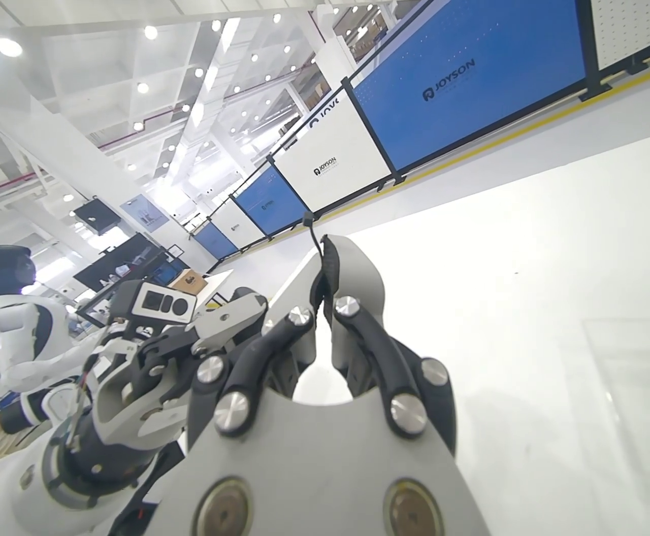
Determine whether the spot at pixel (378,190) or the spot at pixel (207,267) is closer to the camera. -> the spot at pixel (378,190)
Determine whether the spot at pixel (302,327) or the spot at pixel (69,219) is closer to the camera. -> the spot at pixel (302,327)
Determine whether the spot at pixel (333,191) or the spot at pixel (79,115) is closer to the camera. -> the spot at pixel (333,191)
If you measured straight from the spot at pixel (378,190) to the spot at pixel (69,219) with a ruler, what would you get? -> roughly 5.94 meters
Need depth of the spot at pixel (279,100) from the camera. -> roughly 5.95 meters
